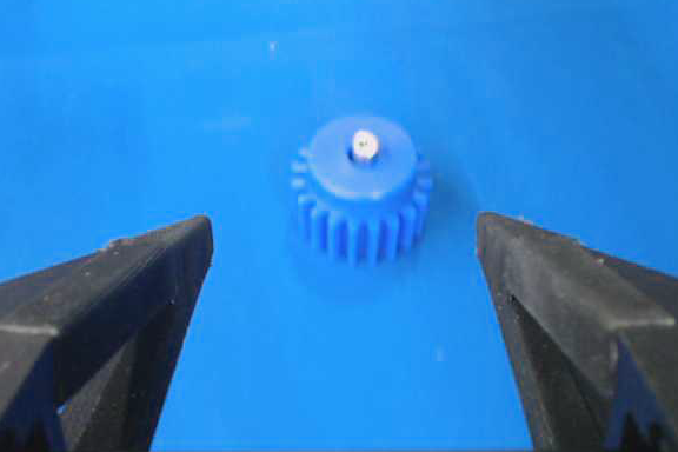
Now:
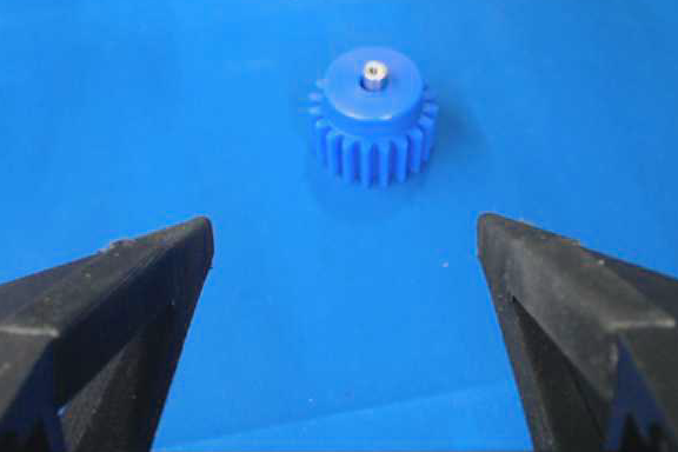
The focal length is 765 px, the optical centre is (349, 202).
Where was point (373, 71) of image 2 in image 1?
[363, 144]
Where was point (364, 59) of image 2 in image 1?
[354, 131]
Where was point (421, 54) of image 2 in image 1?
[412, 117]
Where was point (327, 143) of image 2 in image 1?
[312, 218]
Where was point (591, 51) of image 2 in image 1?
[591, 116]
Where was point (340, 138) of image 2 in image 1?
[326, 213]
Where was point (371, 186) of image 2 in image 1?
[358, 266]
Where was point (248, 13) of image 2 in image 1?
[228, 68]
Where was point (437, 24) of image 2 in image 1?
[428, 83]
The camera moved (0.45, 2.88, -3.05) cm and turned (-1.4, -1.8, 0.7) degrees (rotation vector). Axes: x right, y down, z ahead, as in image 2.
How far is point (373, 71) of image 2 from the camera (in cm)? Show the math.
Same point in image 1: (363, 144)
Lens distortion: small
Without the rotation = (363, 144) rotated by (1.4, 1.8, -0.7) degrees = (386, 125)
Disparity in y = 125 - 71 = 54 px
Pixels from centre = 125 - 202 = -77 px
Depth = (focal length × move down - pixels from centre × move ahead) / disparity = (765 × 2.88 - (-77) × (-3.05)) / 54 = (2203.2 - 234.85) / 54 = 1968.35 / 54 = 36.5 cm
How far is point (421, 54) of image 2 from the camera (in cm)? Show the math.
Same point in image 1: (412, 117)
Lens distortion: small
Without the rotation = (412, 117) rotated by (1.4, 1.8, -0.7) degrees = (435, 97)
Disparity in y = 97 - 54 = 43 px
Pixels from centre = 97 - 202 = -105 px
Depth = (focal length × move down - pixels from centre × move ahead) / disparity = (765 × 2.88 - (-105) × (-3.05)) / 43 = (2203.2 - 320.25) / 43 = 1882.95 / 43 = 43.8 cm
